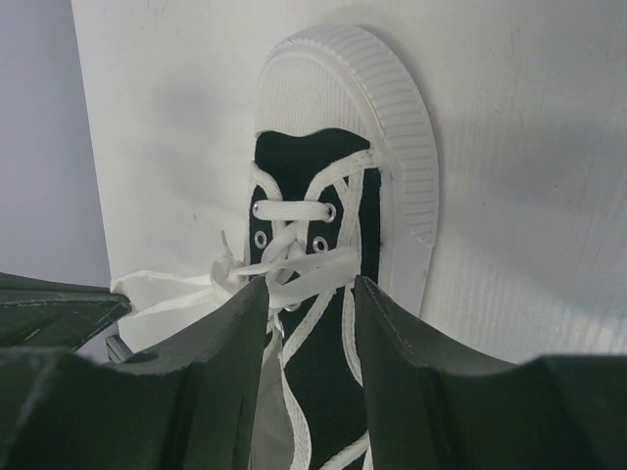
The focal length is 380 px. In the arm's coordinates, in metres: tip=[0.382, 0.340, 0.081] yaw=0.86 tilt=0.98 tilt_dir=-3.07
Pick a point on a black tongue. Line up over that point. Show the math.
Black tongue: pixel (290, 159)
Going straight down, the gripper lands at: (332, 277)
Gap right in the image ≈ -0.040 m
Gap up in the image ≈ 0.046 m
Image right, in the arm's axes = (cos(yaw), sin(yaw)) = (cos(0.86), sin(0.86)) = (0.652, 0.758)
Image up, in the arm's axes = (-sin(yaw), cos(yaw)) = (-0.758, 0.652)
Move = gap right × image right + gap up × image up = -0.040 × (0.652, 0.758) + 0.046 × (-0.758, 0.652) = (-0.061, 0.000) m
New position = tip + move = (0.382, 0.340) + (-0.061, 0.000) = (0.321, 0.340) m
Length of the move = √((-0.061)² + 0.000²) = 0.061 m
Lined up before moving (within 0.02 m)? 0.061 ≥ 0.02, so no
